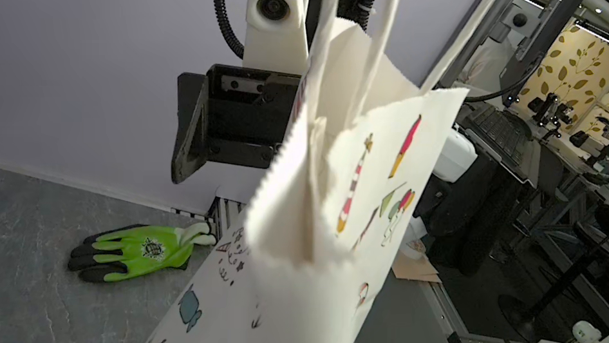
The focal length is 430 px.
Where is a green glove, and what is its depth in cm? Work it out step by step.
Position in the image: (122, 254)
Endpoints: (68, 266), (210, 235)
Apparent span = √((210 − 68)² + (266 − 235)²) = 145 px
Real span ≈ 23.2 cm
Depth = focal length × real span ÷ apparent span = 430 × 23.2 ÷ 145 = 68.8 cm
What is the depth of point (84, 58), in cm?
67.6
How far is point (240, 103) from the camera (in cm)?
29.7
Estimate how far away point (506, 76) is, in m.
0.778
